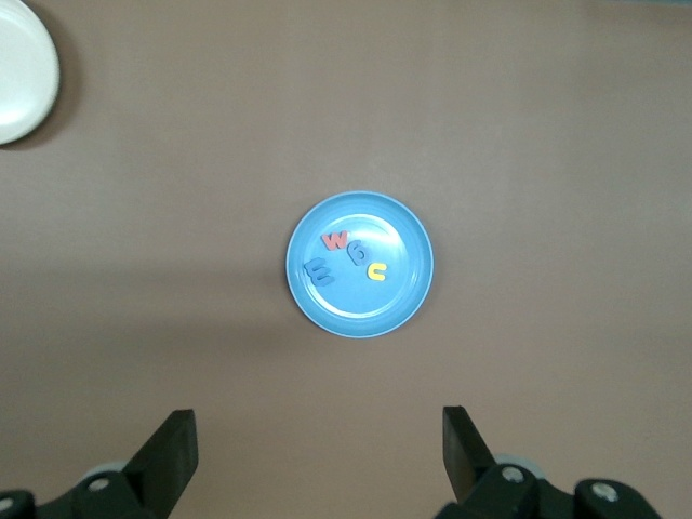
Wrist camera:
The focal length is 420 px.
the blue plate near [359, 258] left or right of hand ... Right
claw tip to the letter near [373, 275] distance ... 423mm
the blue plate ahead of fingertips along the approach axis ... 419mm
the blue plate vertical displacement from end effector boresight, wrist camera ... 14mm up
